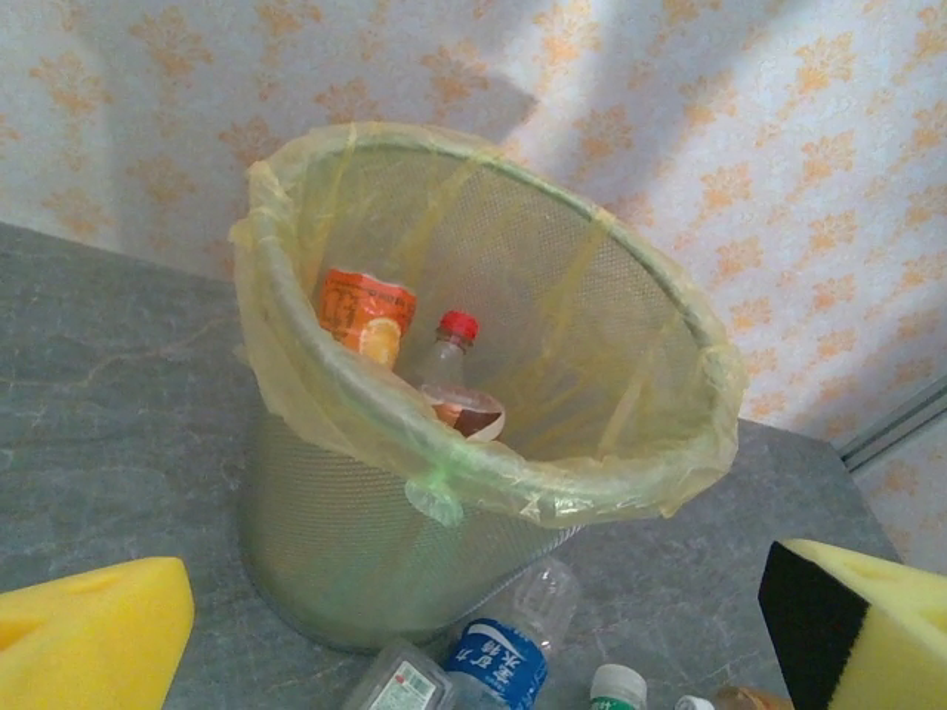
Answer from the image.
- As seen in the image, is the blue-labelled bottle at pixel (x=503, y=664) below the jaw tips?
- yes
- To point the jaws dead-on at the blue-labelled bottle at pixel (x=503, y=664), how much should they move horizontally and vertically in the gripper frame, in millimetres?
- right by 21 millimetres and down by 285 millimetres
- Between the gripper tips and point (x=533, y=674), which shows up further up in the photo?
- the gripper tips
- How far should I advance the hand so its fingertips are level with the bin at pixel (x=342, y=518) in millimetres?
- 158 millimetres
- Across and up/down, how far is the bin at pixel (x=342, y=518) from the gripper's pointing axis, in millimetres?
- left by 66 millimetres and down by 129 millimetres
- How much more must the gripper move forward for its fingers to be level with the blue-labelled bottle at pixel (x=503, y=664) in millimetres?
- 192 millimetres
